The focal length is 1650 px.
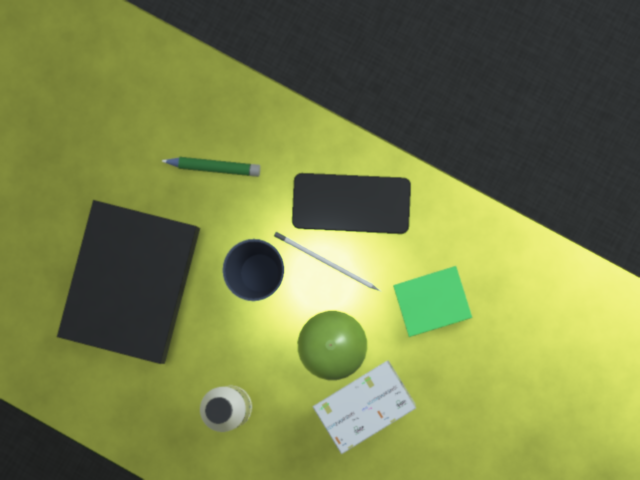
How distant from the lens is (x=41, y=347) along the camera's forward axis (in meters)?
2.00

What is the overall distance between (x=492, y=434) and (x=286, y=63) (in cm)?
106.7

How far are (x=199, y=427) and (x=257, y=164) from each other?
0.33 m

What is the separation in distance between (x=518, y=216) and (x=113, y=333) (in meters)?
0.50

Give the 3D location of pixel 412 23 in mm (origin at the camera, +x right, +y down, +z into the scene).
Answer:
(159, -373, 2843)

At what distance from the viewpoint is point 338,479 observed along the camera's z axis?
1.97 meters

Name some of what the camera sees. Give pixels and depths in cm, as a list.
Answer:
- box (365,406): 182.4 cm
- pen (325,261): 198.5 cm

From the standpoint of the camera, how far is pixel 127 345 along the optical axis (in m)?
1.96

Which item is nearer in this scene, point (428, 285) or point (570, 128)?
point (428, 285)

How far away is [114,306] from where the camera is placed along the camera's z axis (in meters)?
1.97

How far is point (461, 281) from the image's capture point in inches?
78.03

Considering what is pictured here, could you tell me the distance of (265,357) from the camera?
1.99 metres

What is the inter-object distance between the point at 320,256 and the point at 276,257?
65 millimetres

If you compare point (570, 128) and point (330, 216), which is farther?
point (570, 128)

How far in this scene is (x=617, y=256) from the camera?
2796mm

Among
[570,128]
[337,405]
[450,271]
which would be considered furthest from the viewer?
[570,128]

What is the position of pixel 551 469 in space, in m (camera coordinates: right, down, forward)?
(0.275, 0.272, 1.961)

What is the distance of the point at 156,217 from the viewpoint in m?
1.97
